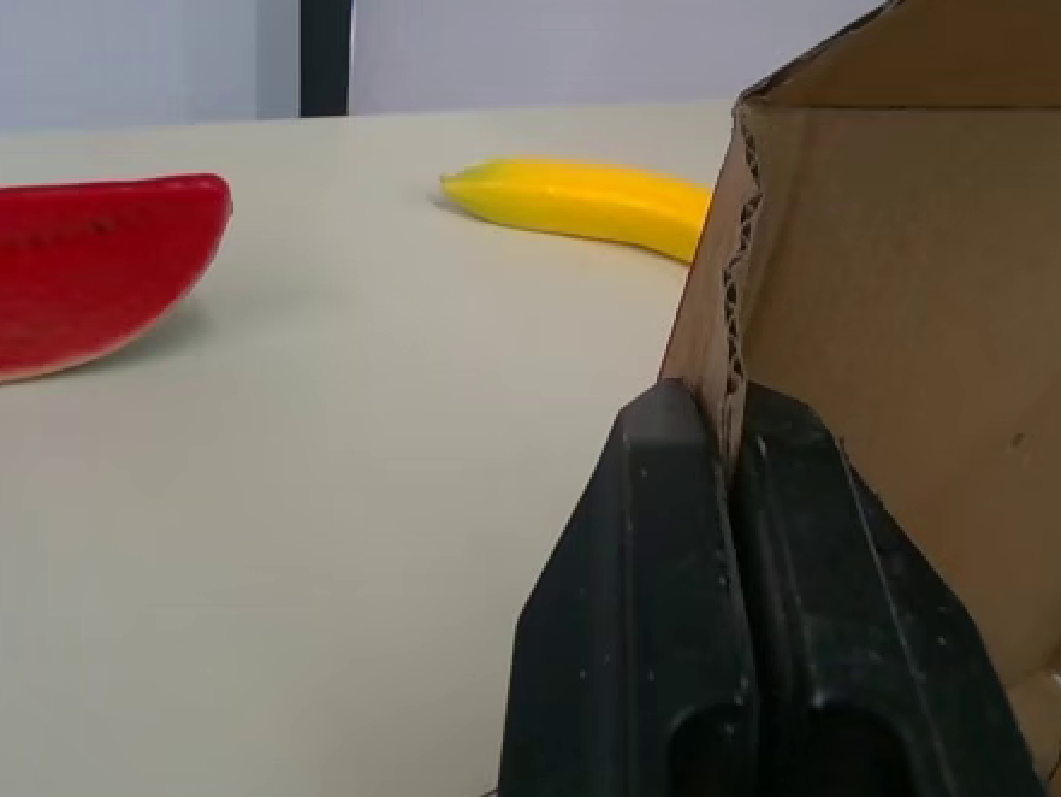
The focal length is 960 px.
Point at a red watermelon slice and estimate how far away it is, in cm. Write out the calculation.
Location: (15, 270)
Edges: (35, 185), (43, 373)
Size in the image = √((43 − 35)² + (373 − 185)²) = 188 px
True size ≈ 6.2 cm
Distance = focal length × true size / size in the image = 960 × 6.2 / 188 = 31.7 cm
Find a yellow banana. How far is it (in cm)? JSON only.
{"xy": [573, 198], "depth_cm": 45.7}
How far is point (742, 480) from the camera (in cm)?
7.2
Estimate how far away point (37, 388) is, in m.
0.31
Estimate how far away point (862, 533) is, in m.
0.07
